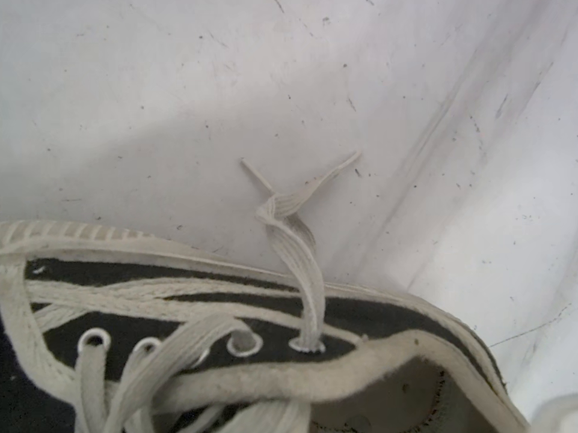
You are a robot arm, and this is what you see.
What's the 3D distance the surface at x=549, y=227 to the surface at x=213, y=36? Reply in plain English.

The straight-line distance between the surface at x=549, y=227 and the surface at x=213, y=36 is 22.5 cm.

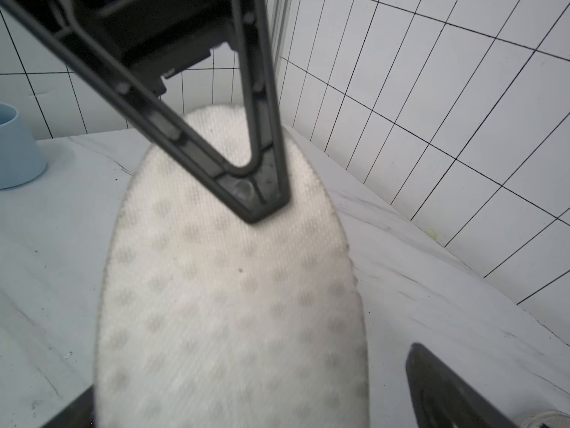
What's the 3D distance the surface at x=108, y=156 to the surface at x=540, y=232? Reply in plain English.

The straight-line distance between the surface at x=108, y=156 and the surface at x=540, y=232 is 73.5 cm.

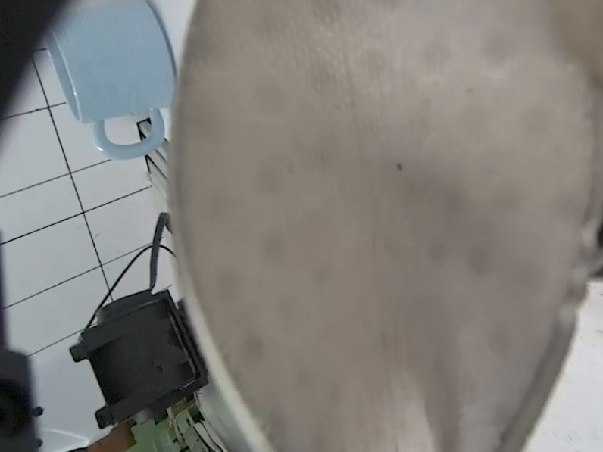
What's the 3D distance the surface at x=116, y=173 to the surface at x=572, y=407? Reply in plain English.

The straight-line distance between the surface at x=116, y=173 and the surface at x=572, y=407 is 62.2 cm.

